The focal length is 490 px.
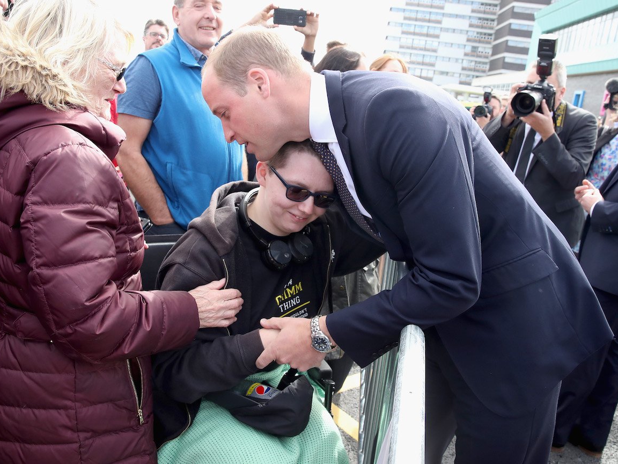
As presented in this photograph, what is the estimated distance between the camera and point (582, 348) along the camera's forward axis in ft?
5.39

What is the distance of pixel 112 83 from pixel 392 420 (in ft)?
4.62

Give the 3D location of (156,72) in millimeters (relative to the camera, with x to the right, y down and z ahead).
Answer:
(-916, -958, 2930)

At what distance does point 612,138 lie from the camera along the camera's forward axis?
13.9ft

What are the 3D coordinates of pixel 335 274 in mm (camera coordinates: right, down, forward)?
(124, 196, 2263)

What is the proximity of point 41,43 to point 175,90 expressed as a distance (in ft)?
5.02

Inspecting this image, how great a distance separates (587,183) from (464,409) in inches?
82.6

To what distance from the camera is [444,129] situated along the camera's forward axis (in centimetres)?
129

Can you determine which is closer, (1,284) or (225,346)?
(1,284)

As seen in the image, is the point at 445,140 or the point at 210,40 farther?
the point at 210,40

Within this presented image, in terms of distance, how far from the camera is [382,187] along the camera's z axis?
145 cm

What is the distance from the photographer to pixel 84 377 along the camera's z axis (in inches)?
58.2

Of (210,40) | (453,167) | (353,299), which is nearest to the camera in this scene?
(453,167)

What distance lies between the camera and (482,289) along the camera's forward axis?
5.30ft

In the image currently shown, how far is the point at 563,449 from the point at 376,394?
2.05 m

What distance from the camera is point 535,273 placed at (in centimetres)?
156

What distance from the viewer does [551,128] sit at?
3412mm

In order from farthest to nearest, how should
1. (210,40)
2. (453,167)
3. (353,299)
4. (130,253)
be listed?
(210,40), (353,299), (130,253), (453,167)

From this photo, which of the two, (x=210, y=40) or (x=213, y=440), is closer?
(x=213, y=440)

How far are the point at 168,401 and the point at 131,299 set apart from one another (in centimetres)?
57

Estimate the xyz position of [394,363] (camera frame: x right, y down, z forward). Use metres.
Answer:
(0.28, 0.43, 1.60)

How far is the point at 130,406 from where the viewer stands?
5.09 ft

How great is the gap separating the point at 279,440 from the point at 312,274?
71 cm
